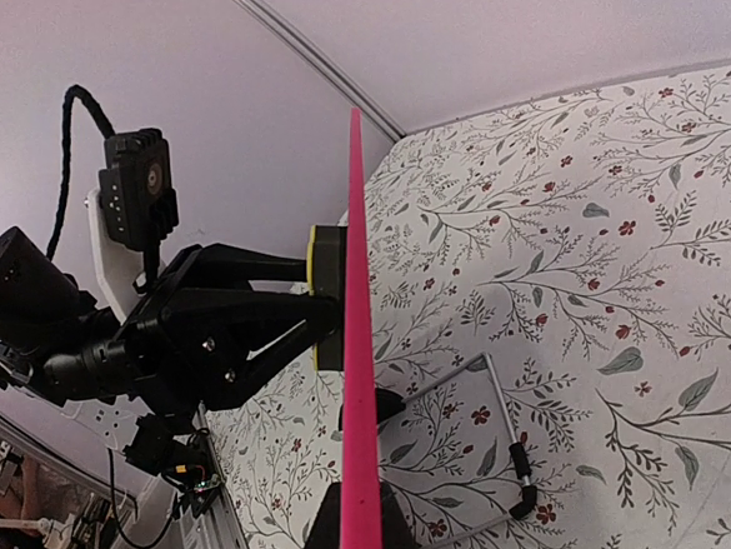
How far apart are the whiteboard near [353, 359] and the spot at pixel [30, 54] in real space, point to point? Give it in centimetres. Looks like 91.2 cm.
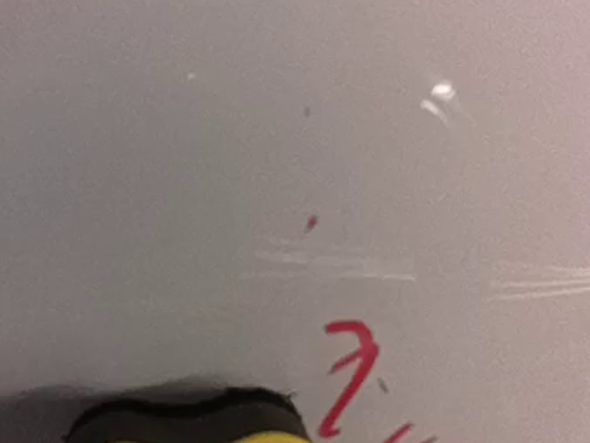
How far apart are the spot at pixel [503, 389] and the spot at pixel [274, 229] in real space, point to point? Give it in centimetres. Looks like 6.2 cm.
